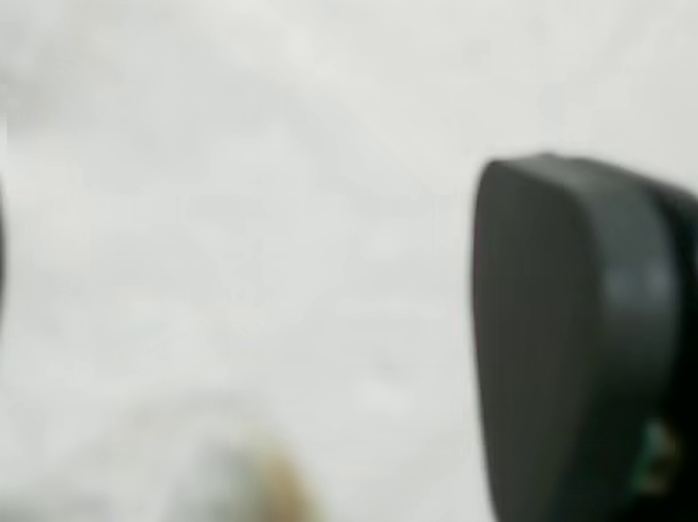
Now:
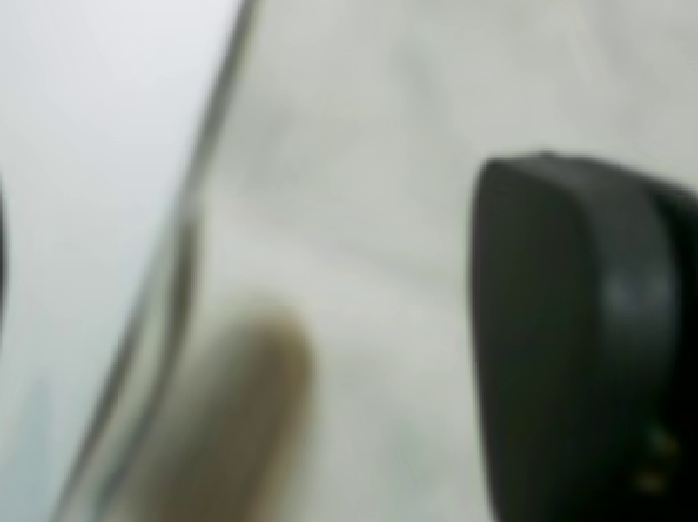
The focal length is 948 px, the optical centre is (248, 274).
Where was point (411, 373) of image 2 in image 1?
[243, 8]
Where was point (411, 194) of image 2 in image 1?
out of view
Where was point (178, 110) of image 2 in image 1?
out of view
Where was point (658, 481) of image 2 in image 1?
on the gripper
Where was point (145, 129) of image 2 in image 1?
out of view
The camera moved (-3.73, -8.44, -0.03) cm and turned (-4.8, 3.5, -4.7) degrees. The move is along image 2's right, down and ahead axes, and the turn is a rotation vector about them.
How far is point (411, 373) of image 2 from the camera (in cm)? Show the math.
In image 1: (243, 8)
Lens distortion: small
Without the rotation = (243, 8) rotated by (4.8, -3.5, 4.7) degrees = (210, -82)
Parallax in y = -82 - 373 = -455 px
Pixels from centre = -82 - 274 = -356 px
Depth = (focal length × move down - pixels from centre × move ahead) / parallax = (948 × (-8.44) - (-356) × (-0.03)) / (-455) = (-8001.12 - 10.68) / (-455) = -8011.8 / (-455) = 17.6 cm
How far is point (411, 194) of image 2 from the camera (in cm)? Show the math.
In image 1: out of view, so can't triangulate
Estimated depth ≈ 17.5 cm
